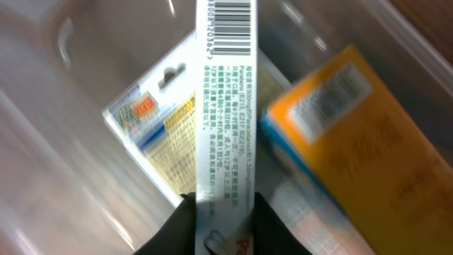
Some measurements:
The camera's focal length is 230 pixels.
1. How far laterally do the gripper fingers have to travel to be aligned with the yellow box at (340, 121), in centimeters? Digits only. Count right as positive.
4.0
